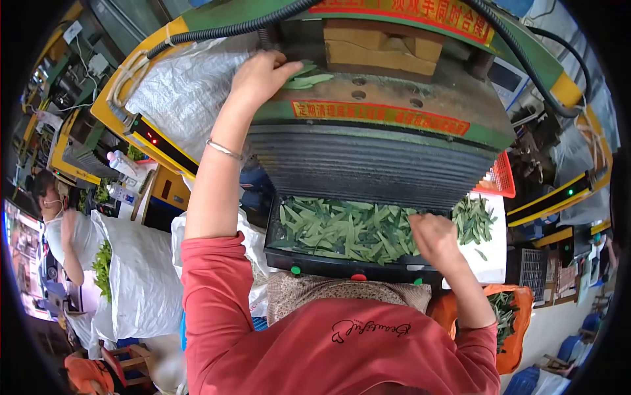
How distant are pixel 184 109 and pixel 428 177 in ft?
1.54

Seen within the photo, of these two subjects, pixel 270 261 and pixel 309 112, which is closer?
pixel 309 112

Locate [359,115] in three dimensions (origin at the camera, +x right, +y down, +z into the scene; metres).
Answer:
(0.063, -0.122, 0.278)

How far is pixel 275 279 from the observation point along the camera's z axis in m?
0.52

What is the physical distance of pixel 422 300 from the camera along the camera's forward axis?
0.46 metres

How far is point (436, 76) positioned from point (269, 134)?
0.32m

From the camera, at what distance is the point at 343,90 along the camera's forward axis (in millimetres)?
260

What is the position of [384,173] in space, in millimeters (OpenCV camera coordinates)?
(132, -49, 380)

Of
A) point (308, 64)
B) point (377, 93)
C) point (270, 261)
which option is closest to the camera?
point (377, 93)

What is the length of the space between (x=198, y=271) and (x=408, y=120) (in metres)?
0.35

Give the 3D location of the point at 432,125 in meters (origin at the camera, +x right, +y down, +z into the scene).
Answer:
(0.176, -0.112, 0.258)

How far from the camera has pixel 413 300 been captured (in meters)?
0.44

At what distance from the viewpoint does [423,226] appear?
0.28 metres

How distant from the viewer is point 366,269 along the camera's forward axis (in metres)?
0.47

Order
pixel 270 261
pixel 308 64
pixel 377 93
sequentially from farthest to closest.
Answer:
1. pixel 270 261
2. pixel 308 64
3. pixel 377 93

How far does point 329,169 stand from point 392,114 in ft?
0.58

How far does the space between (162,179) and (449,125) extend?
1232 mm

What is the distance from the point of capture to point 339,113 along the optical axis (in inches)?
11.12

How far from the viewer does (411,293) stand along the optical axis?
17.79 inches

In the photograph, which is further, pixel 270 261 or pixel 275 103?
pixel 270 261

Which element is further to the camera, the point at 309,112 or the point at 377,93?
the point at 309,112

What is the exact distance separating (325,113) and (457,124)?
208 mm

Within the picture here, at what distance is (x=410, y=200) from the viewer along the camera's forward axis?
46.2 centimetres
